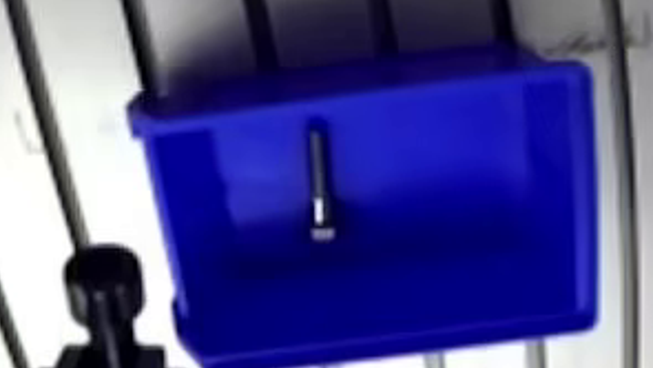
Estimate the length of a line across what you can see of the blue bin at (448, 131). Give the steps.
True size ≈ 16.9 cm
Edge pixels: (164, 238), (594, 179)
Apparent size = sqrt((594 - 164)^2 + (238 - 179)^2) = 434 px
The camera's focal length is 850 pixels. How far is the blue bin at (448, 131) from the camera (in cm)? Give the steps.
Distance from the camera = focal length * true size / apparent size = 850 * 16.9 / 434 = 33.1 cm
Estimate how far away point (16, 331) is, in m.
0.402
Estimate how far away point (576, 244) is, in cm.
30.0
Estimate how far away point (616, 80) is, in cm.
34.7
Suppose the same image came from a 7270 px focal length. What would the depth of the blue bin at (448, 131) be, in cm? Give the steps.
Distance from the camera = focal length * true size / apparent size = 7270 * 16.9 / 434 = 283.1 cm
